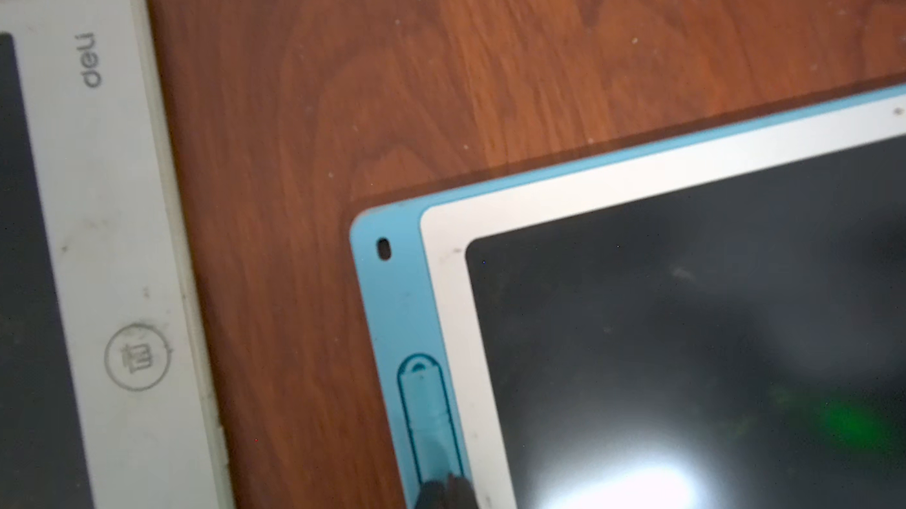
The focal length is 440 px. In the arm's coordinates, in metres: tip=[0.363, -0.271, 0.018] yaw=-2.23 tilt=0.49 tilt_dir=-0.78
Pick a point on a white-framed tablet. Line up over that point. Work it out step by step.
White-framed tablet: at (119, 286)
Going straight down, the gripper lands at: (447, 489)
Offset right in the picture ≈ -0.071 m
Offset up in the picture ≈ 0.044 m
Picture right, in the arm's axes = (cos(yaw), sin(yaw)) = (cos(-2.23), sin(-2.23)) = (-0.612, -0.790)
Picture up, in the arm's axes = (-sin(yaw), cos(yaw)) = (0.790, -0.612)
Move = offset right × picture right + offset up × picture up = -0.071 × (-0.612, -0.790) + 0.044 × (0.790, -0.612) = (0.078, 0.029) m
Goal = tip + move = (0.363, -0.271) + (0.078, 0.029) = (0.441, -0.242) m
Length of the move = √(0.078² + 0.029²) = 0.083 m
Lined up before the move (within 0.02 m)? 0.083 ≥ 0.02, so no
